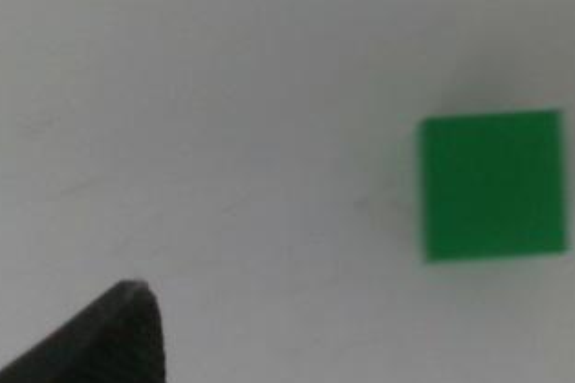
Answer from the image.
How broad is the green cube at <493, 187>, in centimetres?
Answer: 5.6 centimeters
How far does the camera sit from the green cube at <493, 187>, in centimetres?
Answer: 31.5 centimeters
